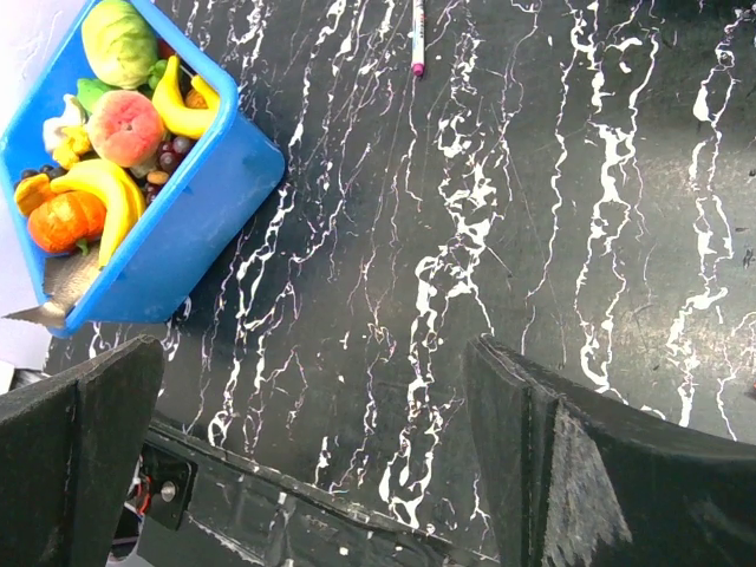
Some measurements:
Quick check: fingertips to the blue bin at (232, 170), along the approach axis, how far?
12.6 inches or so.

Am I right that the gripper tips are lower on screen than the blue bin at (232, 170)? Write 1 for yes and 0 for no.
1.

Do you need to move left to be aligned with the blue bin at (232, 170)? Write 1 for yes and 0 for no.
1

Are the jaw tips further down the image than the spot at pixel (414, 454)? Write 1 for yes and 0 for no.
0.

